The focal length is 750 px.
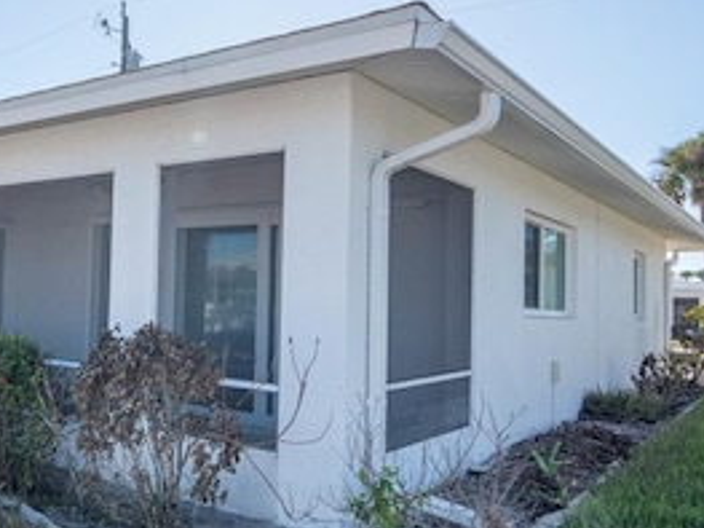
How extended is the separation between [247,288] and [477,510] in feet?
13.8

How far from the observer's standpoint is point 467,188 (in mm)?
7016

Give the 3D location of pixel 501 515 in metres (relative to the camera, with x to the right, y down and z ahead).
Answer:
(0.75, 1.35, 4.33)

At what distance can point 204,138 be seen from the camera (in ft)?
17.6

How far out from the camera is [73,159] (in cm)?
597

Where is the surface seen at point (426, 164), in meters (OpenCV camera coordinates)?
(0.51, -0.76, 6.00)

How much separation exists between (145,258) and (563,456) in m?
4.88

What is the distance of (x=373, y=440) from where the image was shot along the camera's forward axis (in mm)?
5087

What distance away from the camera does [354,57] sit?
448 cm

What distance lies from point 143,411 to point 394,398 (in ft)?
10.8

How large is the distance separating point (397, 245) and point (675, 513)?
10.7ft

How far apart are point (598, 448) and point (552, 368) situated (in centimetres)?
106

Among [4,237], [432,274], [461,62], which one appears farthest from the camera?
[4,237]

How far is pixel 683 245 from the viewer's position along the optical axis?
17851mm

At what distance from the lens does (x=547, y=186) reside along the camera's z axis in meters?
8.99

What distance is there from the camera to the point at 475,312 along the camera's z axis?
22.9 feet

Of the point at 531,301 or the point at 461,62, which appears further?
the point at 531,301

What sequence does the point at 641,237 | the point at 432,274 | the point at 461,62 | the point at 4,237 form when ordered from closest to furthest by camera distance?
the point at 461,62 < the point at 432,274 < the point at 4,237 < the point at 641,237

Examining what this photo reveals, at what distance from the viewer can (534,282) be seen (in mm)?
8893

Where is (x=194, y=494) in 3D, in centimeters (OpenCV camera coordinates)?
(-97, 141, 446)

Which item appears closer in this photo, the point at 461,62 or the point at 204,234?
the point at 461,62

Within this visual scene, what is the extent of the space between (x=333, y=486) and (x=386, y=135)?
2397 millimetres

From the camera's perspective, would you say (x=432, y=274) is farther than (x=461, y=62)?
Yes
